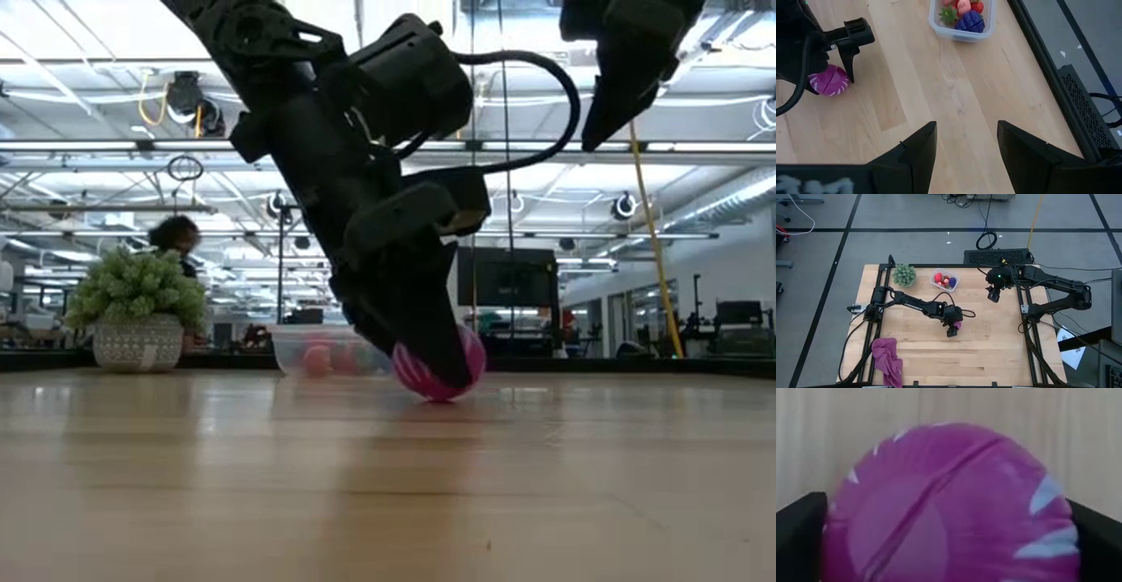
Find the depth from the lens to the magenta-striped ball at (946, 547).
Roughly 78 mm.
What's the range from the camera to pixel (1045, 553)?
Maybe 81 mm.
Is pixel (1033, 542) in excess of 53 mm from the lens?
yes
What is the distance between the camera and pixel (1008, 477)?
Maybe 83 mm.
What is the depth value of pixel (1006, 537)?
Close to 79 mm.
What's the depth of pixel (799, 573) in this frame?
Pixel (799, 573) sits about 83 mm away.
